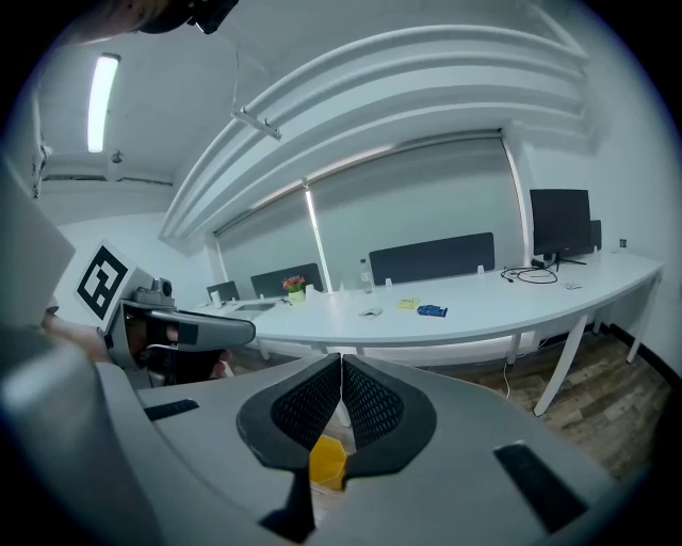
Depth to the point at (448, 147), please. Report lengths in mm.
886 mm from the camera.
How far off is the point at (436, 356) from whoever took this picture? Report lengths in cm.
117.1 cm, roughly.
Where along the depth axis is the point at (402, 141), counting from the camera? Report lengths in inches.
The camera is 38.3 in from the point at (402, 141).
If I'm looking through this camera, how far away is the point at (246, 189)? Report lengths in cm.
It's 145.3 cm away.
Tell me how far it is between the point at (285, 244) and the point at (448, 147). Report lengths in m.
Approximately 1.708 m.
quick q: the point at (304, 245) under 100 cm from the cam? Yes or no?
No.
